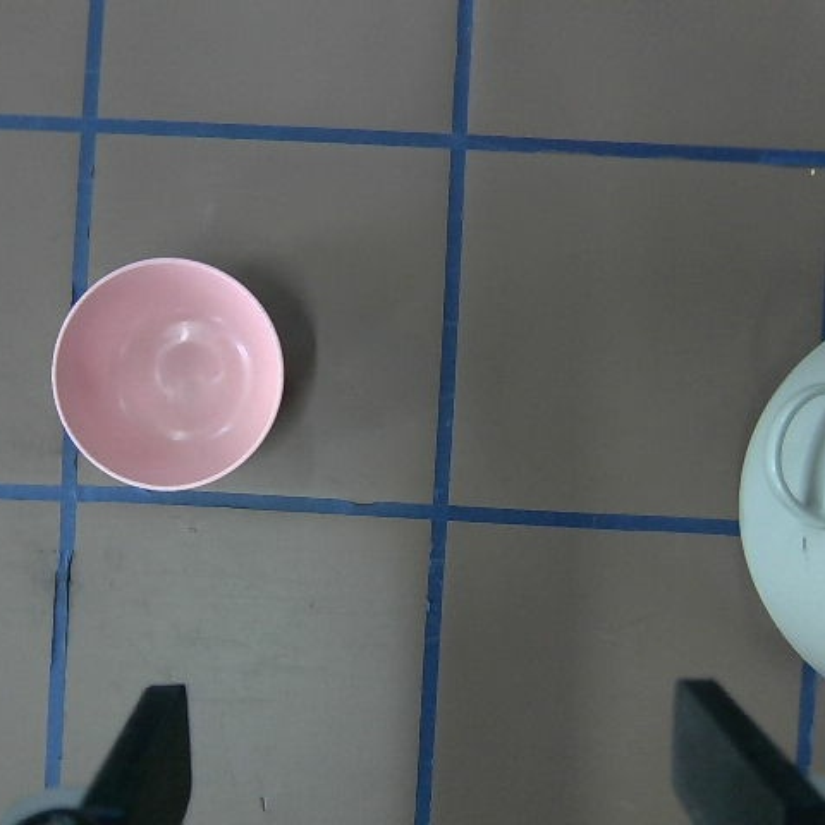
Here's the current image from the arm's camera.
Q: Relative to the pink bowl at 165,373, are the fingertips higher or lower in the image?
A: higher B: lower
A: B
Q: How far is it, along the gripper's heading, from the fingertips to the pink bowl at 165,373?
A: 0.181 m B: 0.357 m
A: B
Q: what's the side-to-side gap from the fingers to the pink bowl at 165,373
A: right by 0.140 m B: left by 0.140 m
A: B
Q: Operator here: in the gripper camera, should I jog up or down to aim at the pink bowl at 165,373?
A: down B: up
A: B
